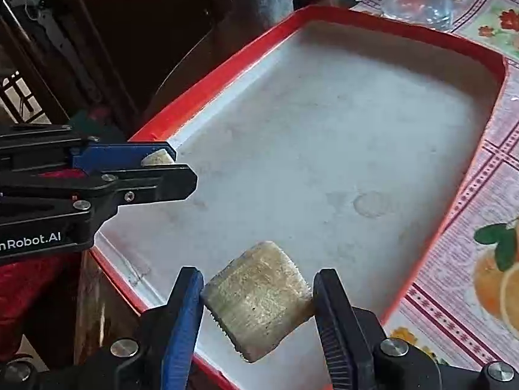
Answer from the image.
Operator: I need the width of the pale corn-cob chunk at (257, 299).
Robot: 3.1cm
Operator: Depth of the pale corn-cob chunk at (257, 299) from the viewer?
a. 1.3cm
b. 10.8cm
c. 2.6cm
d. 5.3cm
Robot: b
